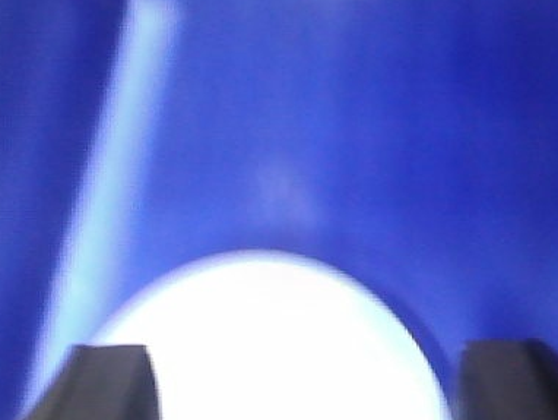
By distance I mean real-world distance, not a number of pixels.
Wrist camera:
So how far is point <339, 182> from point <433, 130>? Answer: 0.058 metres
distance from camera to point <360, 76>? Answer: 0.418 metres
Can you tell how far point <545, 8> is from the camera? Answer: 0.395 metres
